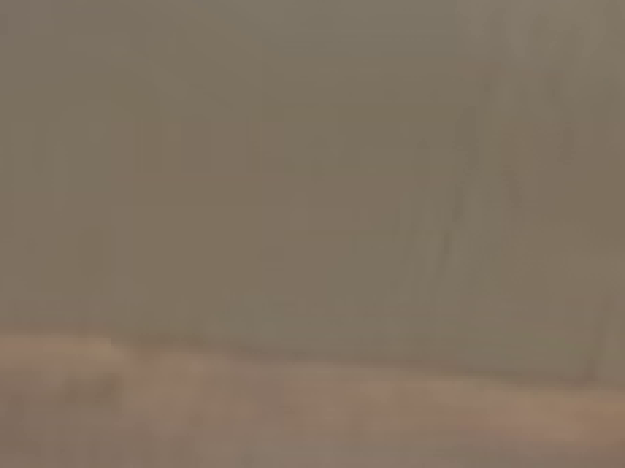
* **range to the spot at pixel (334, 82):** 603 millimeters
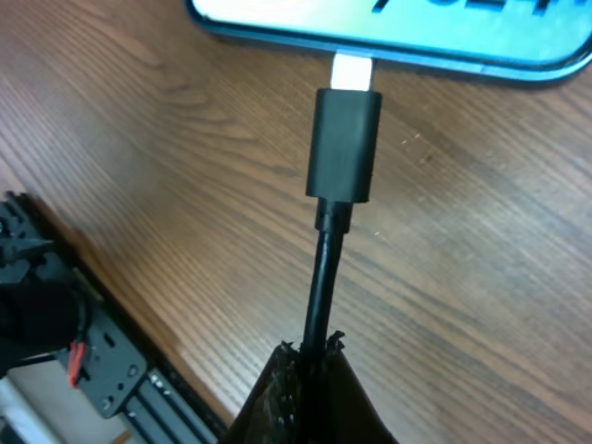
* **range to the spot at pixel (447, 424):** 278 millimeters
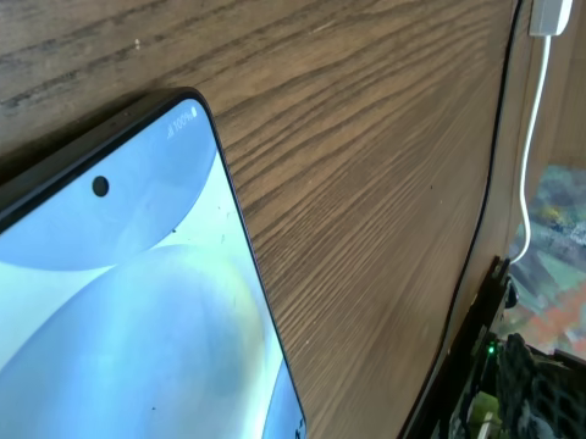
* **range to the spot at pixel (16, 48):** 70 millimeters
